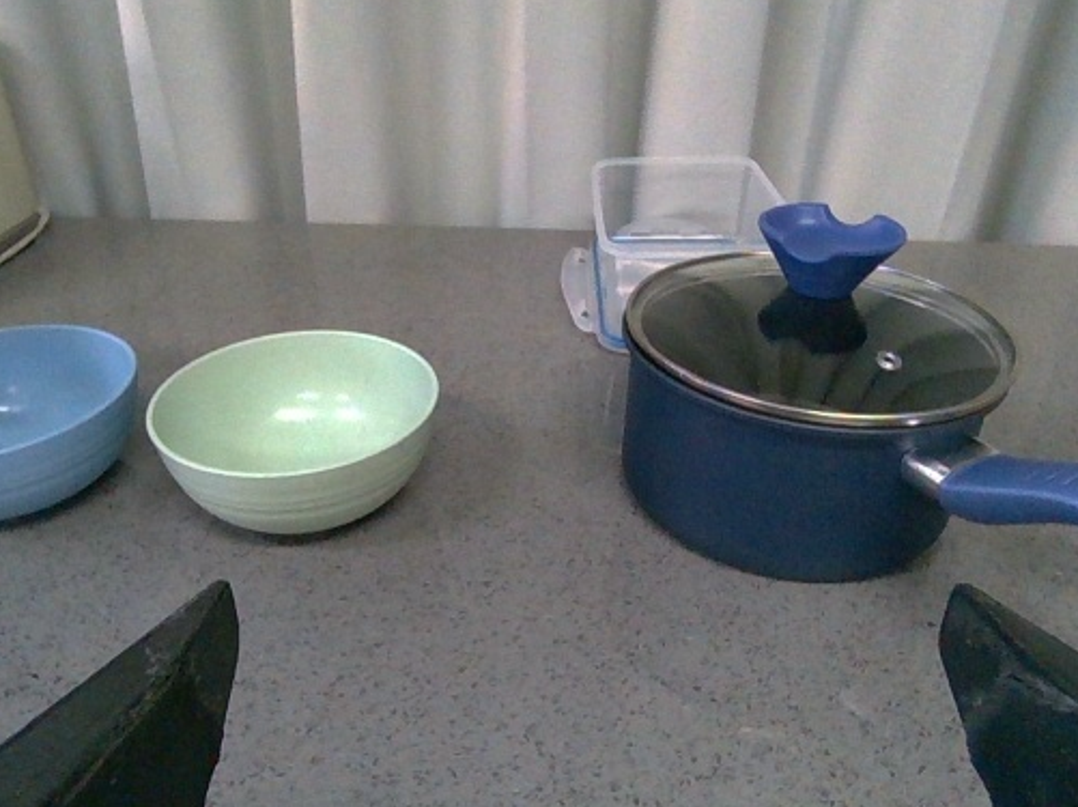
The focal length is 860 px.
> what is distance of the green bowl to the camera
In inches, please.
about 18.0 in
> Judging by the image, how wide do you think the green bowl is (inches)?
about 4.9 in
